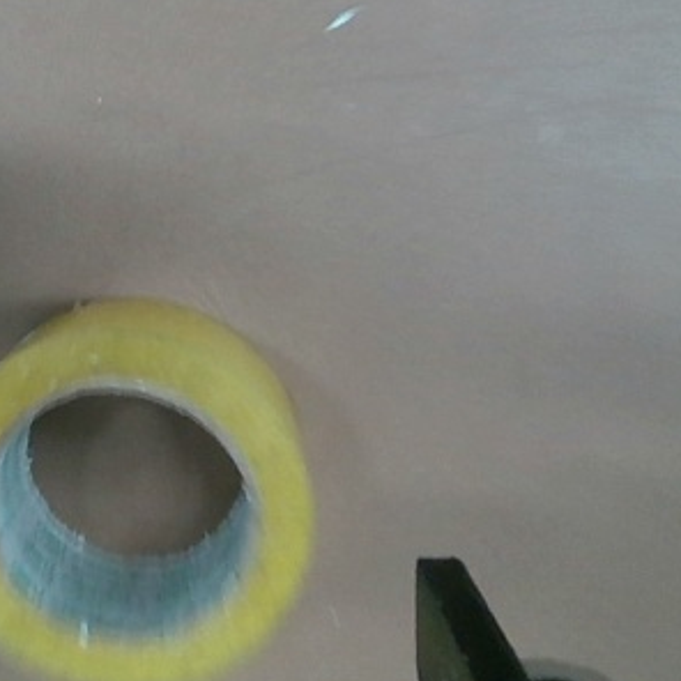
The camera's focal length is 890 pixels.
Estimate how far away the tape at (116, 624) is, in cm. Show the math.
Physical size ~ 10.1 cm
Edge pixels: (5, 360), (253, 650)
Size in pixels = sqrt((253 - 5)**2 + (650 - 360)**2) = 382 px
Depth = focal length * physical size / size in pixels = 890 * 10.1 / 382 = 23.5 cm
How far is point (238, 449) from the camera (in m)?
0.227
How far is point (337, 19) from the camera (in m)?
0.257
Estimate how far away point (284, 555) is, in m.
0.231
